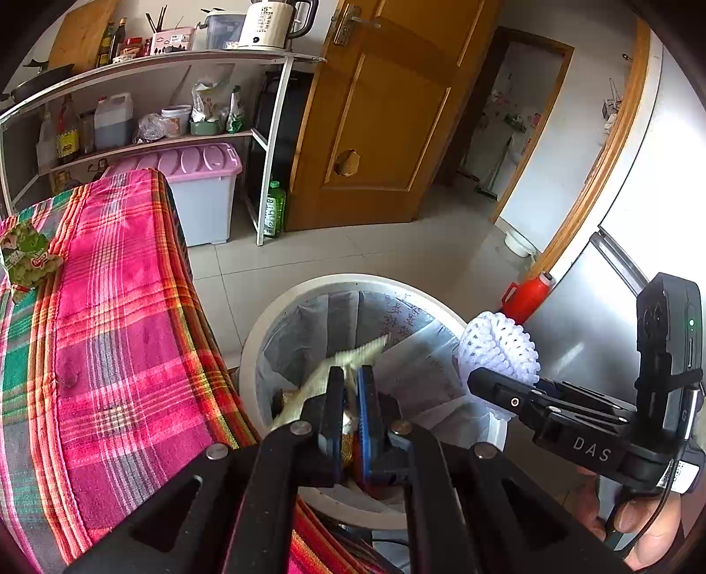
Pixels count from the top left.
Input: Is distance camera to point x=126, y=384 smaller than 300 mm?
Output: Yes
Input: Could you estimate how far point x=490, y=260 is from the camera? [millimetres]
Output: Approx. 1568 mm
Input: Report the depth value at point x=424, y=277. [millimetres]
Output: Approx. 1186 mm
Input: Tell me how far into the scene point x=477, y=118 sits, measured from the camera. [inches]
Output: Approx. 81.9 in
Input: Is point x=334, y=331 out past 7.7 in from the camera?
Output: Yes
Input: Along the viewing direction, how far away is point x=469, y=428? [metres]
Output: Approx. 0.237 m
